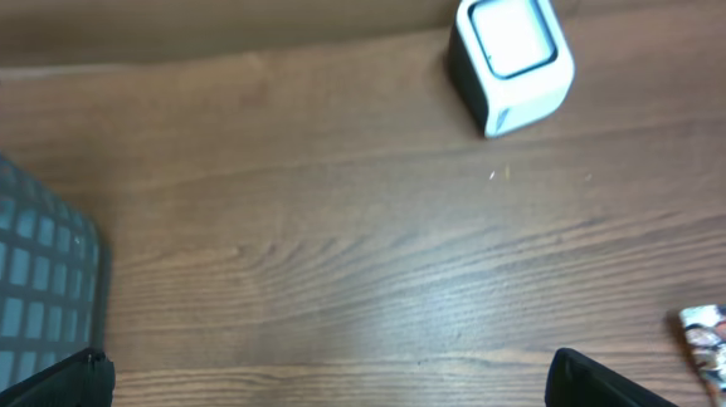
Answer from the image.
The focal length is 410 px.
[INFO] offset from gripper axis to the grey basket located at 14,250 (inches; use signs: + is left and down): +8.8, +2.8
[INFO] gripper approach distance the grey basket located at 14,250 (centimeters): 18.3
